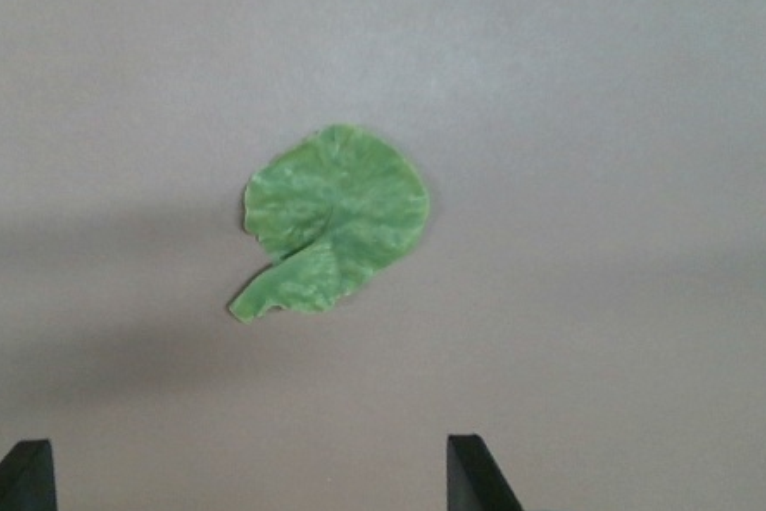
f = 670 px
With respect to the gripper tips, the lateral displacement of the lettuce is 0.04 m to the right.
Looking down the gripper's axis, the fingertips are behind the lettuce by 0.27 m.
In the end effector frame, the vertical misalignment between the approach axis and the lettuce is 0.02 m up.
